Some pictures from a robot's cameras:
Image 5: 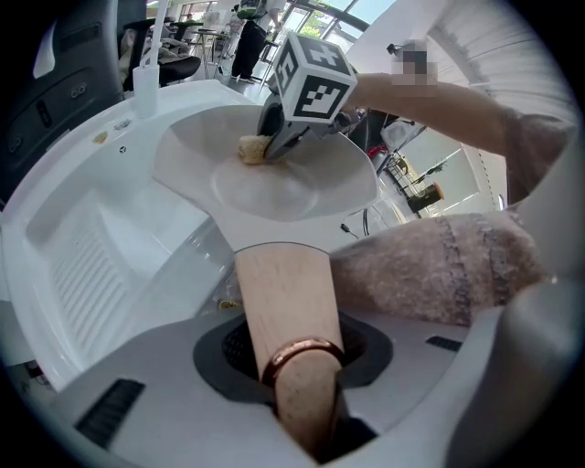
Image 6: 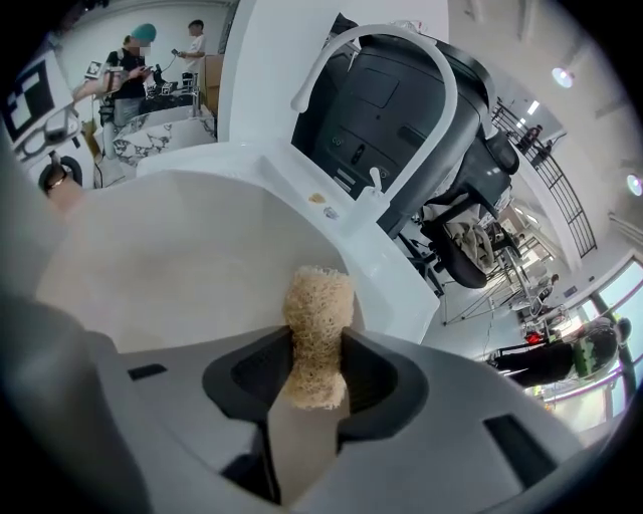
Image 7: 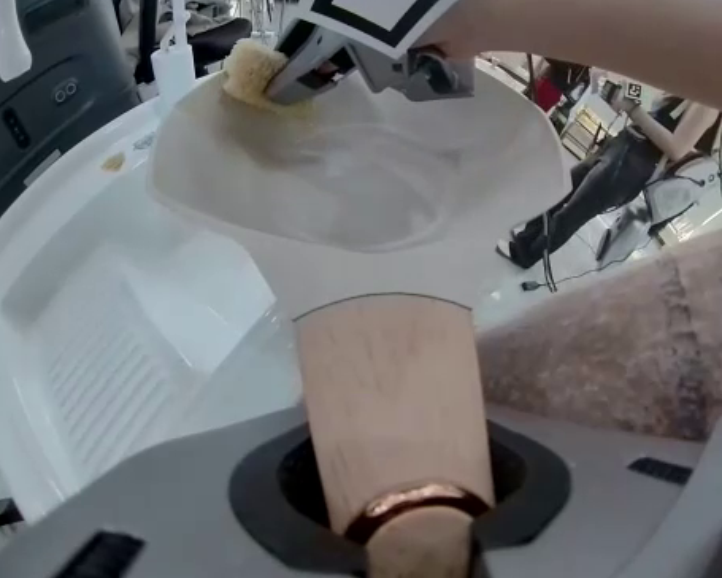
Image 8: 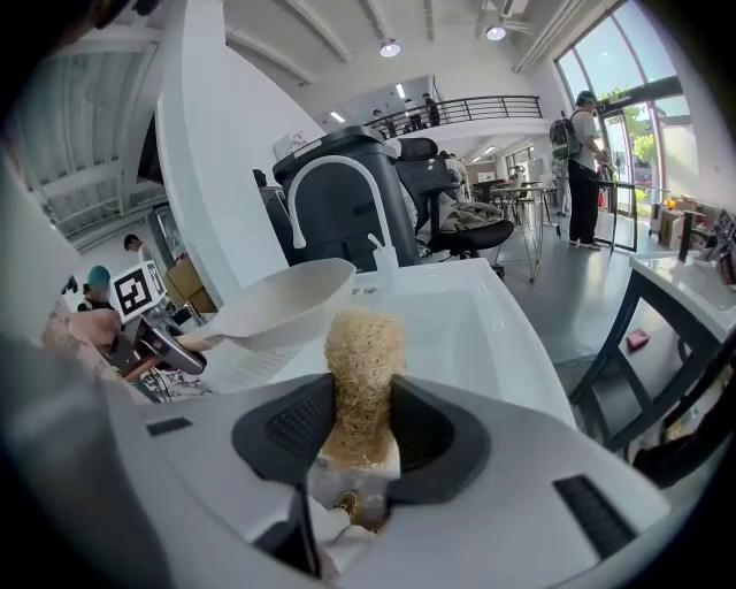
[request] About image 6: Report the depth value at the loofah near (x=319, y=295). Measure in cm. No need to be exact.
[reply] 10 cm
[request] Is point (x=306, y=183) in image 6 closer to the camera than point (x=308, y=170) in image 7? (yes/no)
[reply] no
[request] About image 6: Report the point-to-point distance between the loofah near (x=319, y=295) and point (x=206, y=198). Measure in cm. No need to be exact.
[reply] 17 cm
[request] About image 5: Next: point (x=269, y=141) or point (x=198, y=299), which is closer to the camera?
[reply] point (x=198, y=299)
